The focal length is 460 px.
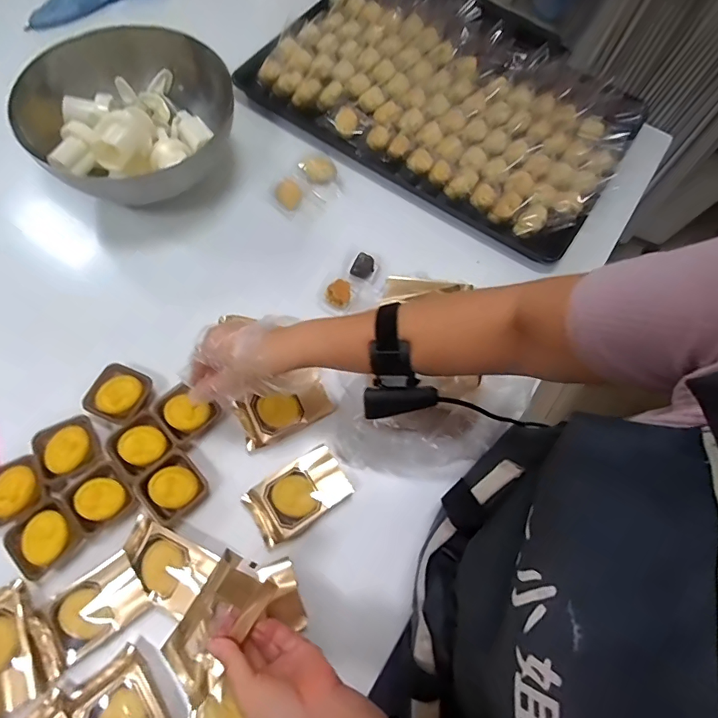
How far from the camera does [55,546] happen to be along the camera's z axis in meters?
0.484

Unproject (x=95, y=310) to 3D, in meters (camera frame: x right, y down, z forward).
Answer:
(-0.706, -0.133, 1.217)

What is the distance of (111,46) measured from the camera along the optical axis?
0.629 meters

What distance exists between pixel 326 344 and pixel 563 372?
19.8 centimetres

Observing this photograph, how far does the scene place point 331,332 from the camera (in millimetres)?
422

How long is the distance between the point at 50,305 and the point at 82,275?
0.110 metres

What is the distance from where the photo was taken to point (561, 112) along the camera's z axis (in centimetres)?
75.8

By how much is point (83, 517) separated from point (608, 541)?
49.4 cm

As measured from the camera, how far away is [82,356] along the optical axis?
48.23 inches

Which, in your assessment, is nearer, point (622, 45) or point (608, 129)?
point (608, 129)

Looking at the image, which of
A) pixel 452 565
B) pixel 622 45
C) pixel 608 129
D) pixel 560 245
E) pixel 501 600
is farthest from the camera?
pixel 622 45

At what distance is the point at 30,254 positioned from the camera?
43.57 inches

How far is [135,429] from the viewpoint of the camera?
0.527 metres

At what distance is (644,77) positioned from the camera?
117.4cm

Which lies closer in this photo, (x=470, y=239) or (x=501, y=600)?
(x=501, y=600)

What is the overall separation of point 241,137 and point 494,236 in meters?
0.454

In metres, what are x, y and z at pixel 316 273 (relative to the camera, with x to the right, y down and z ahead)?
(-0.067, -0.136, 0.717)

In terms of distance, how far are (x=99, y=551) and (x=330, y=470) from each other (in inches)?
10.54

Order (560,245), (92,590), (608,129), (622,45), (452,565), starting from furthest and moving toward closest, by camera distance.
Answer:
(622,45), (608,129), (560,245), (92,590), (452,565)

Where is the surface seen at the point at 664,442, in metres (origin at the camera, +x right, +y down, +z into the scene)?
(0.153, 0.041, 0.236)

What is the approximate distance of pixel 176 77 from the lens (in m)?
0.687

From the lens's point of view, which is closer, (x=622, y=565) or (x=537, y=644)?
(x=622, y=565)

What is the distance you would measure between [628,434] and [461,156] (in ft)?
1.934
